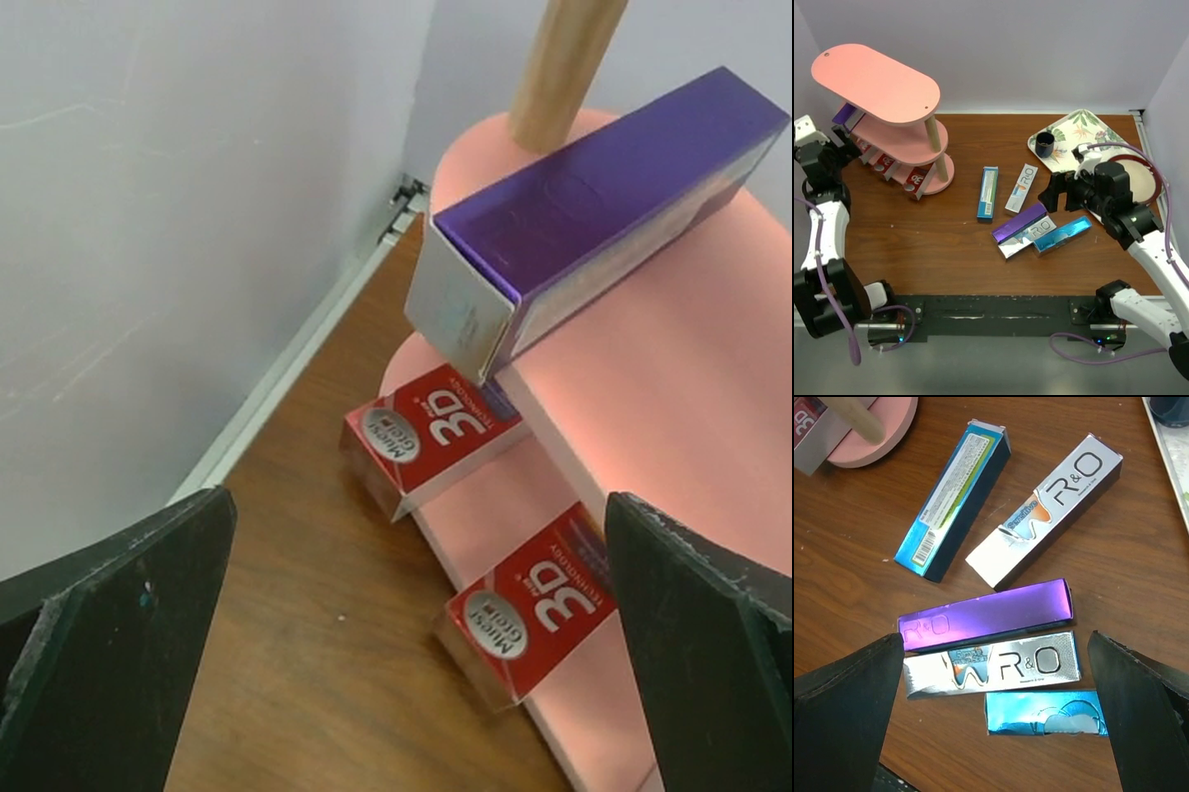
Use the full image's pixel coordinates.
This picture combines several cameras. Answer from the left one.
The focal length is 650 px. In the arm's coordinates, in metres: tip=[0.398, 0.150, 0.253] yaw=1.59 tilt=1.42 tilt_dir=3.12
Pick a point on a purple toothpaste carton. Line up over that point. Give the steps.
Purple toothpaste carton: at (607, 198)
Where the gripper would land: (338, 683)
Error right in the image ≈ 0.063 m
Error up in the image ≈ 0.118 m
Image right, in the arm's axes = (cos(yaw), sin(yaw)) = (cos(1.59), sin(1.59)) = (-0.019, 1.000)
Image up, in the arm's axes = (-sin(yaw), cos(yaw)) = (-1.000, -0.019)
Move = error right · image right + error up · image up = 0.063 · (-0.019, 1.000) + 0.118 · (-1.000, -0.019) = (-0.119, 0.061) m
New position = tip + move = (0.398, 0.150) + (-0.119, 0.061) = (0.279, 0.211) m
Length of the move = √((-0.119)² + 0.061²) = 0.134 m
Lined up to begin with (within 0.02 m)? 0.134 ≥ 0.02, so no
